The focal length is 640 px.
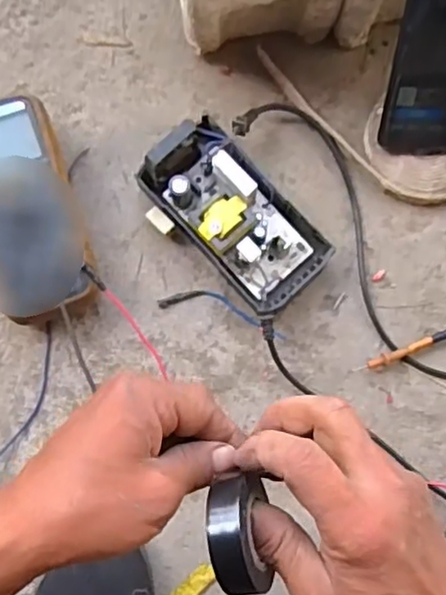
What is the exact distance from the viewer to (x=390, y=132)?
23.01 inches

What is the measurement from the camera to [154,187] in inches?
22.64

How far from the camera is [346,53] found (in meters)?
0.631

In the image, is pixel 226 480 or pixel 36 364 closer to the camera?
pixel 226 480

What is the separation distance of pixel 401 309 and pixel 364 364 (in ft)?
0.208

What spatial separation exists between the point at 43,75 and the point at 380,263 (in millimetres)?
350

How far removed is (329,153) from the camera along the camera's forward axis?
0.611 m

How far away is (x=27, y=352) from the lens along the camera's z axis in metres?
0.572

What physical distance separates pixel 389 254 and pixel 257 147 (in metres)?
0.157

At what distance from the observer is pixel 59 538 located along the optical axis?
10.33 inches

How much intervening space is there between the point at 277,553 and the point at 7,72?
50.2 cm

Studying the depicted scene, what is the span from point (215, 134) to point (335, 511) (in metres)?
0.385

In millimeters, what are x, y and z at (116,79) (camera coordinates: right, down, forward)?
(-96, -193, 616)

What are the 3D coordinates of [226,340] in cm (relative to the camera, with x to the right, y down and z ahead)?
(0.3, 4.0, 58.1)

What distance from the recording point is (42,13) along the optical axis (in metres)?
0.625

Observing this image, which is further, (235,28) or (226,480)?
(235,28)

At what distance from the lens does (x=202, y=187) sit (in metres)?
0.584

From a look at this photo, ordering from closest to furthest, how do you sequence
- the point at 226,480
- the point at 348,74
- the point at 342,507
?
1. the point at 342,507
2. the point at 226,480
3. the point at 348,74

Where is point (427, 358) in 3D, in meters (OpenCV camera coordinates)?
(0.190, 0.057, 0.588)

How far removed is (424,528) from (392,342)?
0.308 meters

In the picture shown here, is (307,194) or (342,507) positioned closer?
(342,507)

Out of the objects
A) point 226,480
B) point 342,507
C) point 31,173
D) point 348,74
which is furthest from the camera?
point 348,74

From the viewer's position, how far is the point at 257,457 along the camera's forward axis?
296mm
